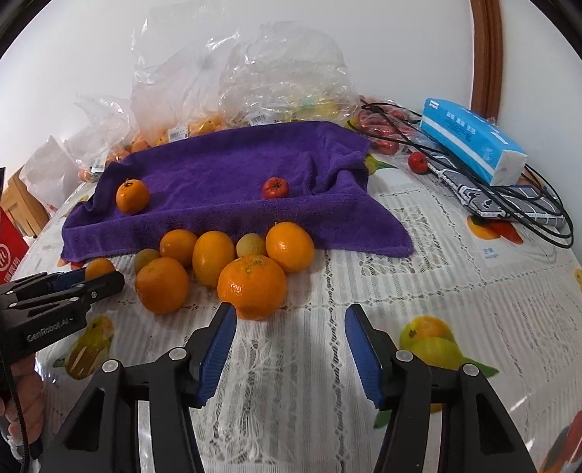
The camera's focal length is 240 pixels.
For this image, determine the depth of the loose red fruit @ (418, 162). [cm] Around 25.5 cm.
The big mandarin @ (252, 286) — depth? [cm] Around 13.0 cm.
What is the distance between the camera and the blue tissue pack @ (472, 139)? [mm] Around 216 mm.
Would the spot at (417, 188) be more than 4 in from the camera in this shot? Yes.
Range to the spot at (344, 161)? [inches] Around 7.7 in.
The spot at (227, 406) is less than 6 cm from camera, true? No.
